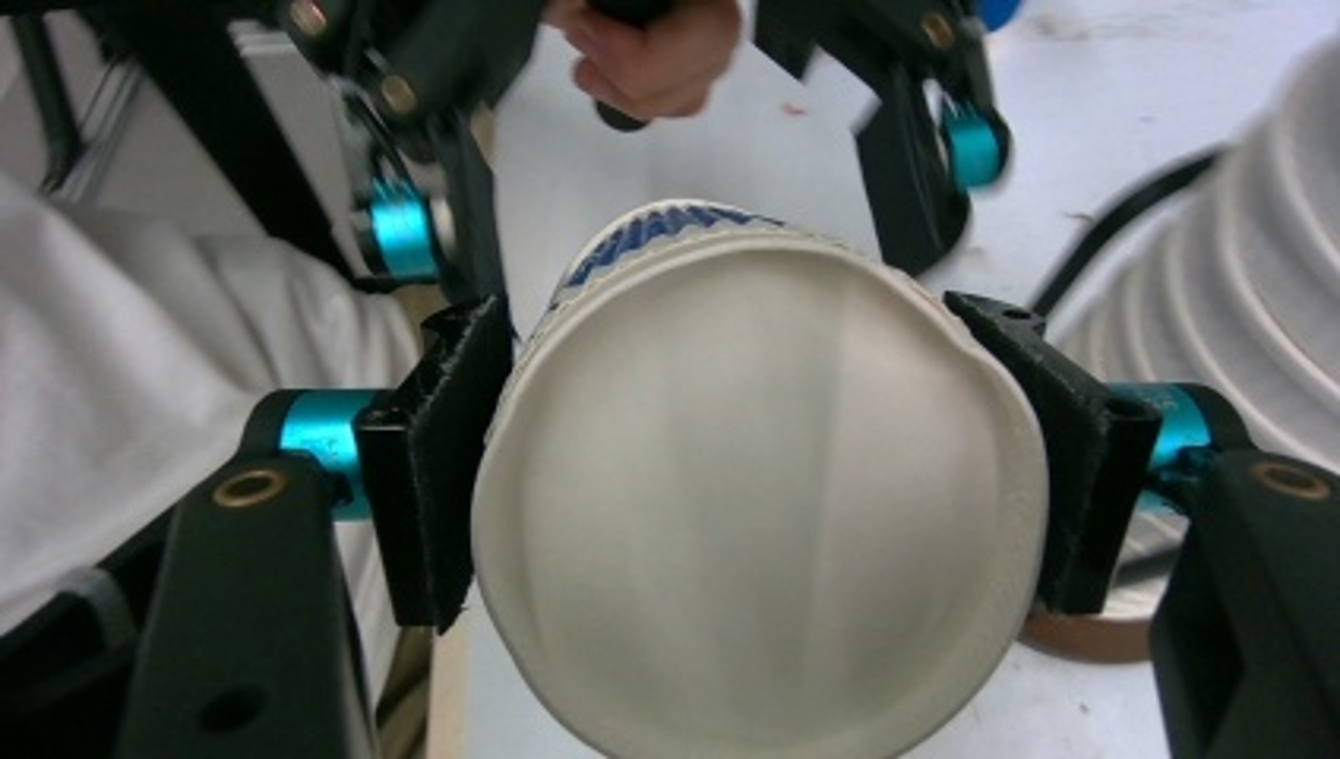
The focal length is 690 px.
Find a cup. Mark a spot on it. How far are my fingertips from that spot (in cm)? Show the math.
Where the fingertips would meet: pixel (724, 418), depth ≈ 11.2 cm
Cup: pixel (756, 523), depth ≈ 7.6 cm
Forward = object depth - fingertip depth = 7.6 - 11.2 = -3.6 cm
Right of the fingertips ≈ 0.1 cm
Down from the fingertips ≈ 0.9 cm
Straight-line distance = sqrt(forward^2 + right^2 + down^2) = sqrt((-3.6)^2 + 0.1^2 + 0.9^2) = 3.7 cm
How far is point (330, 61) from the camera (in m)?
0.127
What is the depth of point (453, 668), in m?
0.232
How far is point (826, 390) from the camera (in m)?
0.072
